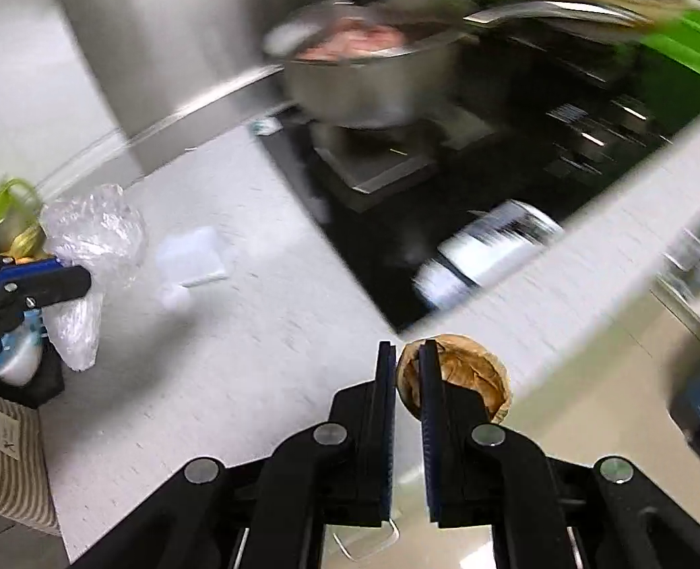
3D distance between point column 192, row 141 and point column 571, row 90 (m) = 0.576
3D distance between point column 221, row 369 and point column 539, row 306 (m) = 0.292
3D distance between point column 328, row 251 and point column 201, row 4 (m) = 0.392
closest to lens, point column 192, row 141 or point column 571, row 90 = point column 571, row 90
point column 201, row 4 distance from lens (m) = 0.446
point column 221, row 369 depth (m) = 0.367
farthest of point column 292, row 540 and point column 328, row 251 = point column 328, row 251
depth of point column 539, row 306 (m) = 0.334
